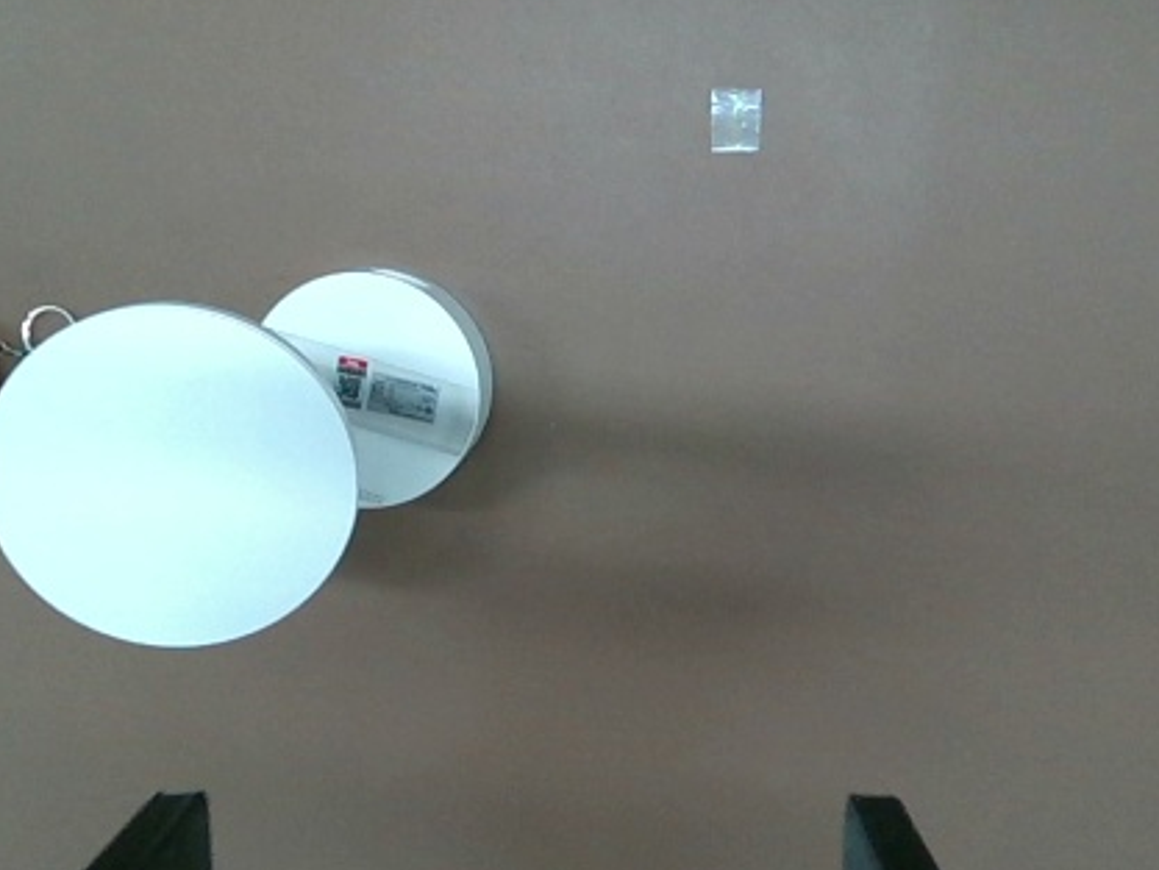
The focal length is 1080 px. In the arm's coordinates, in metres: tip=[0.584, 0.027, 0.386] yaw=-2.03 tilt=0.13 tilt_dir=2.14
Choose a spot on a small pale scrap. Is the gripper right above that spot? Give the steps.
Small pale scrap: at (735, 107)
Going straight down, the gripper lands at: (631, 377)
Gap right in the image: about 0.053 m
Gap up in the image: about 0.132 m
Image right, in the arm's axes = (cos(yaw), sin(yaw)) = (cos(-2.03), sin(-2.03)) = (-0.443, -0.896)
Image up, in the arm's axes = (-sin(yaw), cos(yaw)) = (0.896, -0.443)
Move = gap right * image right + gap up * image up = 0.053 * (-0.443, -0.896) + 0.132 * (0.896, -0.443) = (0.095, -0.106) m
Target = tip + move = (0.584, 0.027) + (0.095, -0.106) = (0.679, -0.079) m
Distance to move = sqrt(0.095^2 + (-0.106)^2) = 0.142 m
Lined up (within 0.02 m)? 0.142 >= 0.02, so no
